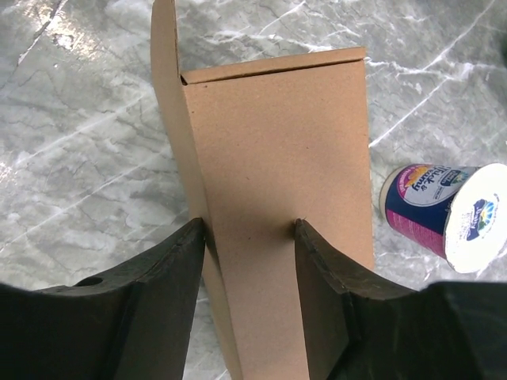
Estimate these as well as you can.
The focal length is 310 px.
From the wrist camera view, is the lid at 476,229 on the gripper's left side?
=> No.
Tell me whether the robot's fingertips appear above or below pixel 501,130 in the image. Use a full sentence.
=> In the image, the robot's fingertips are below pixel 501,130.
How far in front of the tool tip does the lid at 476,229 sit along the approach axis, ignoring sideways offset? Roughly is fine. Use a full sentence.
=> Moving straight along its axis, the tool tip reaches the level of the lid at 476,229 after 3 centimetres.
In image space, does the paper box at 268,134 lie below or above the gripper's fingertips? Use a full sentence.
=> The paper box at 268,134 appears above the gripper's fingertips in the 2D image.
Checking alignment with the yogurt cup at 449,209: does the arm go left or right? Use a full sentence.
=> Aligning the TCP with the yogurt cup at 449,209 requires a shift to the right.
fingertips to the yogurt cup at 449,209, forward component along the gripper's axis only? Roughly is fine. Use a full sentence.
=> In the pointing direction, the distance still to close between the jaws and the yogurt cup at 449,209 is 3 centimetres.
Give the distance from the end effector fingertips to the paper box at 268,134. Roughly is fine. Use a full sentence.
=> Distance from the claw tips to the paper box at 268,134 is estimated at 5 centimetres.
